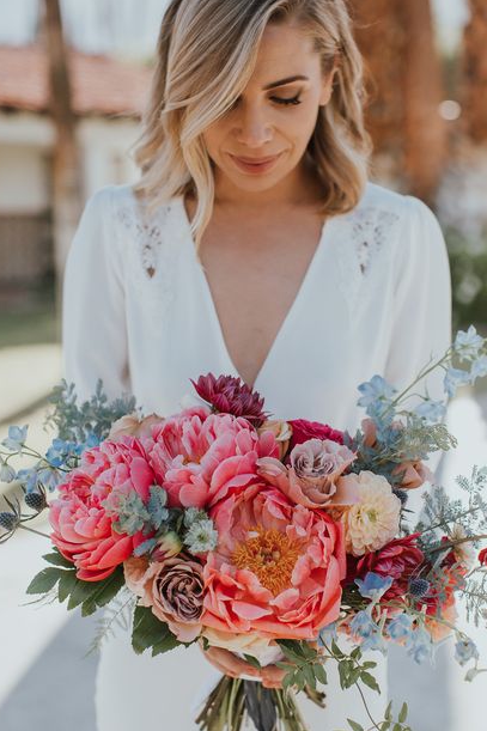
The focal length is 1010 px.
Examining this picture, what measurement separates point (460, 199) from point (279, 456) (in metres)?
10.7

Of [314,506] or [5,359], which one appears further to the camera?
[5,359]

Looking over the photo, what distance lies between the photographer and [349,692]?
1805 millimetres

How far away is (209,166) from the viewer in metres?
1.96

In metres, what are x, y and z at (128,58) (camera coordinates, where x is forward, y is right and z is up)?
(29.20, -3.31, 8.85)

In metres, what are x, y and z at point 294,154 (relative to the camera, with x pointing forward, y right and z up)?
(1.88, 0.10, 0.39)

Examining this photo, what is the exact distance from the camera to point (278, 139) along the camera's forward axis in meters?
1.82

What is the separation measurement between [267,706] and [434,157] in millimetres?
10498

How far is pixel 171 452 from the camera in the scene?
1.37 metres

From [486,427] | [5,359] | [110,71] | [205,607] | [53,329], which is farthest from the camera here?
[110,71]

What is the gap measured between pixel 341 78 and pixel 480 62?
10.4m

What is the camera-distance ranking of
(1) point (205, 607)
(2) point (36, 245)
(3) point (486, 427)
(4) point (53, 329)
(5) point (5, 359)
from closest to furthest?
(1) point (205, 607)
(3) point (486, 427)
(5) point (5, 359)
(4) point (53, 329)
(2) point (36, 245)

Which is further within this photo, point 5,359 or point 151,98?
point 5,359

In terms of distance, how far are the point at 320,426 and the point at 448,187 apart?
1071 cm

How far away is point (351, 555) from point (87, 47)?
20.3 m

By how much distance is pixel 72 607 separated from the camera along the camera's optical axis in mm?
1354

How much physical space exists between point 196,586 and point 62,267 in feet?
28.7

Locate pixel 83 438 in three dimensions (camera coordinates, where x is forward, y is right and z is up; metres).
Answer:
(1.57, -0.25, -0.11)

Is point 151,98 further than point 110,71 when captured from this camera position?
No

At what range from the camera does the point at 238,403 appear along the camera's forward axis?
1.43 meters

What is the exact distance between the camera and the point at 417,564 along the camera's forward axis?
4.43 ft

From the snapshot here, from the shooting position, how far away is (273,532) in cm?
129

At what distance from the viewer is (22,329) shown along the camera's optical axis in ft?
40.8
